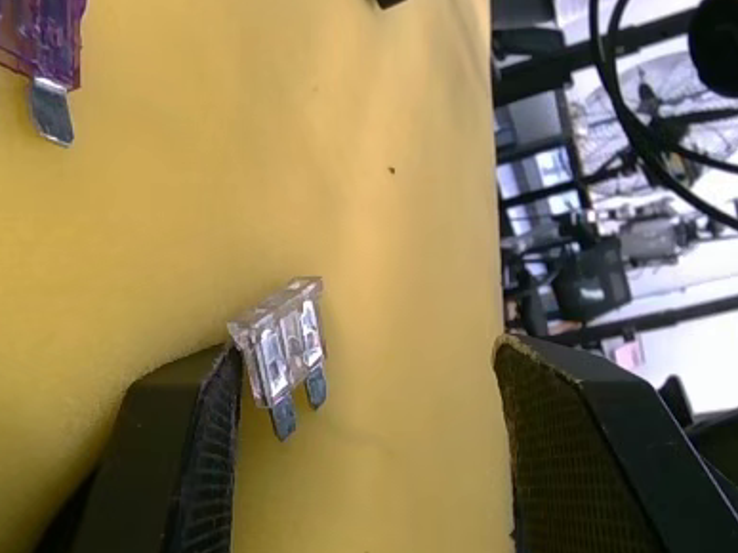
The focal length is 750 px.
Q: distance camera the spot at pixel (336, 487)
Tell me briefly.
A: 11.6 centimeters, roughly.
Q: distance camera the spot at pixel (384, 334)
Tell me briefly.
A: 14.8 centimeters, roughly.
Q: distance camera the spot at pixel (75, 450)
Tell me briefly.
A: 7.4 centimeters, roughly.
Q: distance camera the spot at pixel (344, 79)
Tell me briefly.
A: 16.9 centimeters, roughly.
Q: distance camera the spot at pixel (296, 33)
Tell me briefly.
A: 15.0 centimeters, roughly.
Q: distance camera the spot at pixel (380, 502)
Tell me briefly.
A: 13.1 centimeters, roughly.
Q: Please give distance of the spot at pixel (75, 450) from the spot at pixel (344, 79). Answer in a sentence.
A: That's roughly 11.6 centimeters.
